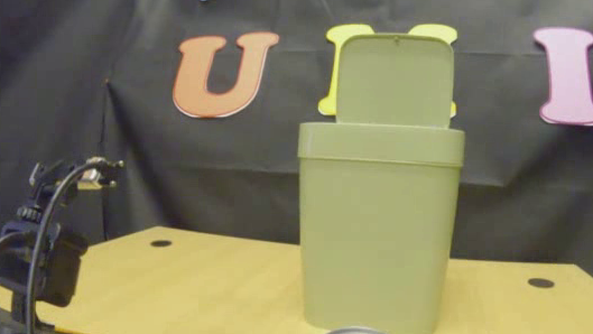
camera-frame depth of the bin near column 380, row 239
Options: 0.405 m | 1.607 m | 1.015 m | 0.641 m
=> 0.405 m
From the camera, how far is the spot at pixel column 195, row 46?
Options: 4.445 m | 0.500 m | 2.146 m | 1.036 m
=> 1.036 m
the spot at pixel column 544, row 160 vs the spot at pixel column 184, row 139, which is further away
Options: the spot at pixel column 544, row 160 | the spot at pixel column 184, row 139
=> the spot at pixel column 184, row 139
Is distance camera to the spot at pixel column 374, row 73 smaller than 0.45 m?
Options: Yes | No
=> No
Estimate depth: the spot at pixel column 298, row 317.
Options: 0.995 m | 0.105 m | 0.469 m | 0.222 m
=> 0.469 m
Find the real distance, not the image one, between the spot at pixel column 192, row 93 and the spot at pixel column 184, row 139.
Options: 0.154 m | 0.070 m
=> 0.154 m
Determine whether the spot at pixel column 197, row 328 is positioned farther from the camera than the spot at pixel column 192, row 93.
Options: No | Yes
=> No
